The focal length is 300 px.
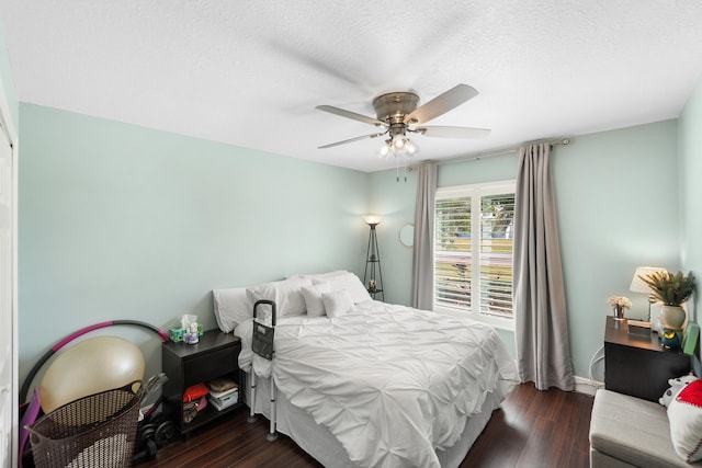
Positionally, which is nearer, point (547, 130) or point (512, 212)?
point (547, 130)

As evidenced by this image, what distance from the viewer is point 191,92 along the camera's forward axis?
204cm

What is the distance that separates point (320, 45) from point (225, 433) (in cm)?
284

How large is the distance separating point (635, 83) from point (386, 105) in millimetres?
1616

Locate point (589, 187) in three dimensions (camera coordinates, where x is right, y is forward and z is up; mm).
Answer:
(2353, 2930, 454)

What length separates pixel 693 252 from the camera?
81.1 inches

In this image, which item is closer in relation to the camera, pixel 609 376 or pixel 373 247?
pixel 609 376

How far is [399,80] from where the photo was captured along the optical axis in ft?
6.14

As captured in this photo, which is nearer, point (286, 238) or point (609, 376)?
point (609, 376)

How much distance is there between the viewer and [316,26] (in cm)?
141

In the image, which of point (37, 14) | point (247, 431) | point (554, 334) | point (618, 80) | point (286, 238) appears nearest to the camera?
point (37, 14)

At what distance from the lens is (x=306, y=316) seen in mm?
3068

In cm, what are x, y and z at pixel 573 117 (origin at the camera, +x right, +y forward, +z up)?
(187, 250, 98)

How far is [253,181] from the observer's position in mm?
3363

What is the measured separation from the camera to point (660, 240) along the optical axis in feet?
8.52

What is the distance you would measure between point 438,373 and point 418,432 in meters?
0.43

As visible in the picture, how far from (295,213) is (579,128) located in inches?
122

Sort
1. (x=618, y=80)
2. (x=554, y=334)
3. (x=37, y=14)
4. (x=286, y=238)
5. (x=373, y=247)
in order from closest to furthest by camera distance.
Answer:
(x=37, y=14) → (x=618, y=80) → (x=554, y=334) → (x=286, y=238) → (x=373, y=247)

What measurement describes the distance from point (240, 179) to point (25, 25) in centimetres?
194

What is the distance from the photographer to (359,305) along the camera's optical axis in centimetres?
343

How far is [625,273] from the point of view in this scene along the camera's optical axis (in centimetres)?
276

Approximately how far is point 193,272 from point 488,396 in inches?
113

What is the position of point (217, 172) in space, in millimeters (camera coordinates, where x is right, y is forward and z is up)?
(-1378, 3070, 635)
